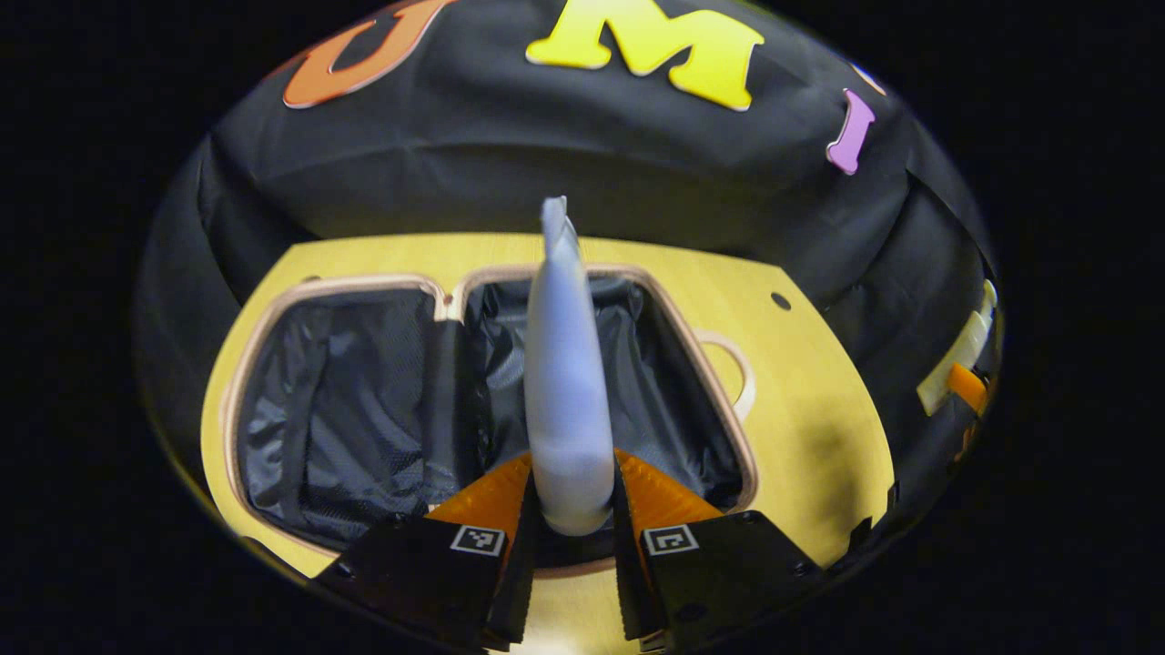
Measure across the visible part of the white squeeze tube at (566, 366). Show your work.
Physical size ≈ 2.9 cm
Opposite edges: (523, 372), (602, 362)
Size in the image = √((602 - 523)² + (372 - 362)²) = 80 px
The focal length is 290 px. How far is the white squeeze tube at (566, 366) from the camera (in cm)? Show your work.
Depth = focal length × physical size / size in the image = 290 × 2.9 / 80 = 10.5 cm
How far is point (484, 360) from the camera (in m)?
0.26
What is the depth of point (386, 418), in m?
0.17
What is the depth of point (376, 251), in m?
0.36
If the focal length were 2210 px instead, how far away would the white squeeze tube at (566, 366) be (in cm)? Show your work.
Depth = focal length × physical size / size in the image = 2210 × 2.9 / 80 = 80.1 cm
